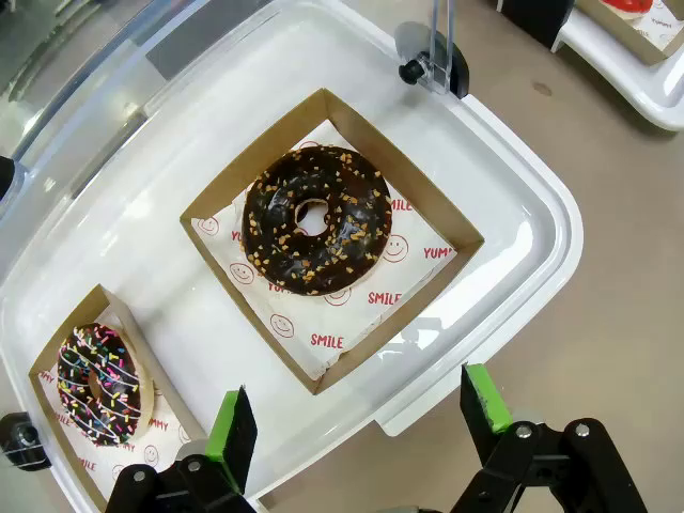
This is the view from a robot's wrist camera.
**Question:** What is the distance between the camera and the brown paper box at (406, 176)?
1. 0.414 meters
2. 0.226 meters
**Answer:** 2. 0.226 meters

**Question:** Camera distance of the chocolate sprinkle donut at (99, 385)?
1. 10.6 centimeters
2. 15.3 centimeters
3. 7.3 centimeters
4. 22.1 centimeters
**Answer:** 4. 22.1 centimeters

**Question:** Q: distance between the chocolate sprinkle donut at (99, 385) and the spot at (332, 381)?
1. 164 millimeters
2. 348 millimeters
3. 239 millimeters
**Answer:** 1. 164 millimeters

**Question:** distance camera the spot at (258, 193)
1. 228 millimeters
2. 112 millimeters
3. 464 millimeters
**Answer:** 1. 228 millimeters

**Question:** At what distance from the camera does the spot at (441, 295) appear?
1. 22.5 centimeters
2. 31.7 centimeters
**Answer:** 1. 22.5 centimeters

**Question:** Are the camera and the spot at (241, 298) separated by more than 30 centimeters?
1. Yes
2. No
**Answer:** 2. No

